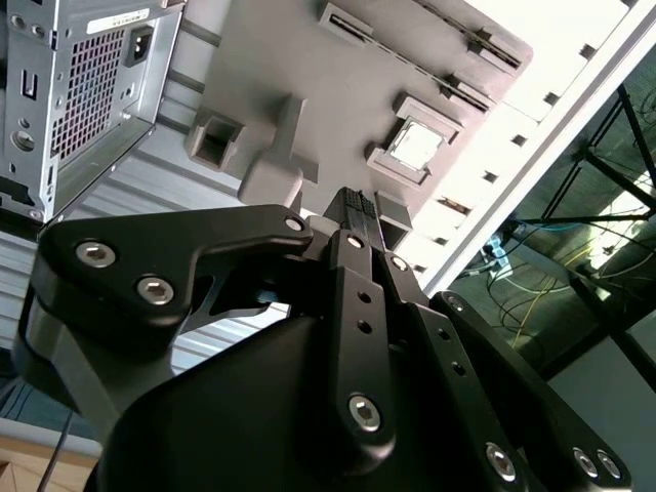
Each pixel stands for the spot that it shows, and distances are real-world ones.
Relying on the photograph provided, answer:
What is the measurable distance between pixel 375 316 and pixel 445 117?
278 millimetres

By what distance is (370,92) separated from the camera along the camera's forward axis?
32.6cm

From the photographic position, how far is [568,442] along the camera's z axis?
0.08 metres

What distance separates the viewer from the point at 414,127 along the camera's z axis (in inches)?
12.96

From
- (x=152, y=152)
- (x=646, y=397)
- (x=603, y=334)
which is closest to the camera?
(x=152, y=152)

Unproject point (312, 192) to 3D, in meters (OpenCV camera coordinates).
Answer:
(-0.014, -0.048, 0.377)

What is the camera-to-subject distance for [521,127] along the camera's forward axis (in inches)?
13.76

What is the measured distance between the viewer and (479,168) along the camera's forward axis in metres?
0.37

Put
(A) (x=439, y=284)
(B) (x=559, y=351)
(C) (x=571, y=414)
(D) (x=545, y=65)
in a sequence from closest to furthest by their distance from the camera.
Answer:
(C) (x=571, y=414)
(D) (x=545, y=65)
(A) (x=439, y=284)
(B) (x=559, y=351)

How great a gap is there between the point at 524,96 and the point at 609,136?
1.12 meters

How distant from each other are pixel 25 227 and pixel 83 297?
17.8 centimetres

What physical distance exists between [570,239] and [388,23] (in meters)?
1.37

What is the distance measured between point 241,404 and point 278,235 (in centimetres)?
5.2

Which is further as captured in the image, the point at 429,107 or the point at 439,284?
the point at 439,284

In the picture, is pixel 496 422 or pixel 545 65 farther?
pixel 545 65

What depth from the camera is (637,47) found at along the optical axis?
31.2 cm

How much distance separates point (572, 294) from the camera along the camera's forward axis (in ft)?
5.09

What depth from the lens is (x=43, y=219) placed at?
20.4cm

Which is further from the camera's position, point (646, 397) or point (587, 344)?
point (587, 344)

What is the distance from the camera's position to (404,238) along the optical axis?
360 millimetres

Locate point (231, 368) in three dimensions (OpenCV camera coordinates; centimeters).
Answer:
(-1.7, 2.2, 7.0)

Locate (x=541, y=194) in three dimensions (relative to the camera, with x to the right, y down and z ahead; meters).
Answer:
(0.699, -0.161, 1.311)

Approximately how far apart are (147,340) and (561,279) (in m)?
1.61
